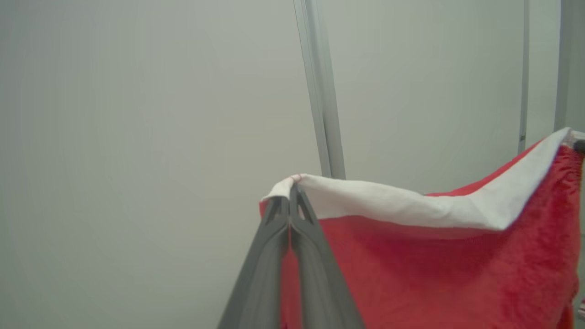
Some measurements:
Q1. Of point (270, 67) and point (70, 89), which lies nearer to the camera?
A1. In the depth comparison of point (270, 67) and point (70, 89), the closer one is point (70, 89).

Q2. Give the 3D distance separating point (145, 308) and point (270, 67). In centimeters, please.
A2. The direct distance between point (145, 308) and point (270, 67) works out to 53.5 cm.

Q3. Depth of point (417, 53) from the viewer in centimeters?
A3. In this image, the depth of point (417, 53) is roughly 57.9 cm.

